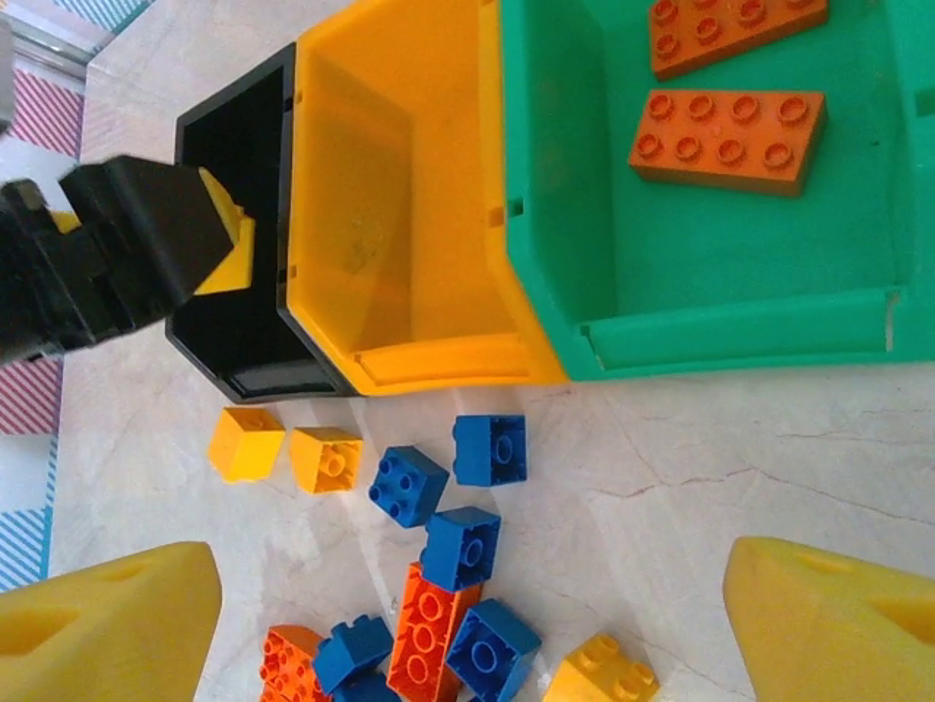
The gripper's remaining advance to be level with the yellow-orange bin at column 409, row 176 is 277 mm.
In the wrist camera view, aligning the jaws with the green bin at column 585, row 220 takes a move of 47 mm right and 19 mm up.
The up/down move of the end effector in its own frame that lines it up with the yellow-orange bin at column 409, row 176 is 17 mm up.
Along the gripper's pointing direction, the green bin at column 585, row 220 lies ahead of the fingertips by 161 mm.
